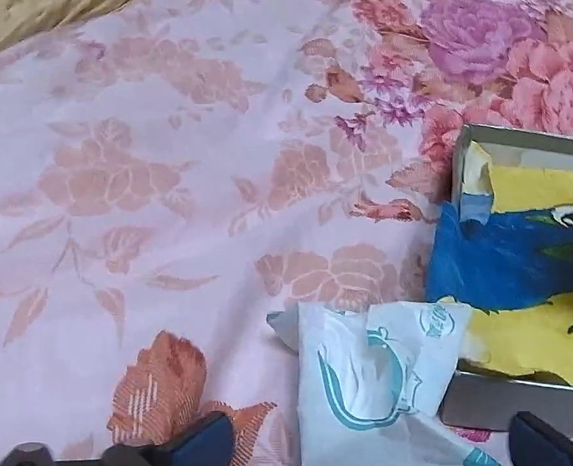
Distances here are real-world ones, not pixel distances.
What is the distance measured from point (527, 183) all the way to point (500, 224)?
0.063 metres

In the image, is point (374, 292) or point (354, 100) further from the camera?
point (354, 100)

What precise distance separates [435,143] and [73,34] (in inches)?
11.48

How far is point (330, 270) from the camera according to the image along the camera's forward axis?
22.8 cm

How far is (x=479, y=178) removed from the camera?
12.87 inches

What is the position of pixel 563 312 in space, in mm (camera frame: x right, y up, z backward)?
(144, -39, -222)

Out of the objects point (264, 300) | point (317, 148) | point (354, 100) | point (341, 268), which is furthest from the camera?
point (354, 100)

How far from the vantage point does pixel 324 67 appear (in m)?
0.374

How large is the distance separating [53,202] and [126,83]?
5.30 inches

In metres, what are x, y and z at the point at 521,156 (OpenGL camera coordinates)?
(0.180, 0.065, -0.345)

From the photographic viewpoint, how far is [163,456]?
104 millimetres

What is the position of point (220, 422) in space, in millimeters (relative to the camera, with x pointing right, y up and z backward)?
(-20, -53, -130)

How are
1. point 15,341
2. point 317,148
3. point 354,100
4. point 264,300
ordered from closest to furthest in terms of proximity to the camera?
point 15,341 < point 264,300 < point 317,148 < point 354,100

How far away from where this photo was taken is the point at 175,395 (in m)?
0.145

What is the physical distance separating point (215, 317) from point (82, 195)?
0.287 feet

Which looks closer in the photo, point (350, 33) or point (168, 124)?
point (168, 124)

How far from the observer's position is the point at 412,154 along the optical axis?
0.343 meters

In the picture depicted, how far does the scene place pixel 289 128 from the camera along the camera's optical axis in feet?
1.062

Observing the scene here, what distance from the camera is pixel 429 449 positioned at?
0.122 meters

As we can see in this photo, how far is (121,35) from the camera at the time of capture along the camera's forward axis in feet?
1.157

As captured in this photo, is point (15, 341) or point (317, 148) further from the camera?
point (317, 148)

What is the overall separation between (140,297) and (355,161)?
0.613ft

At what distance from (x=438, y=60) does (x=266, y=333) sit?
324 mm
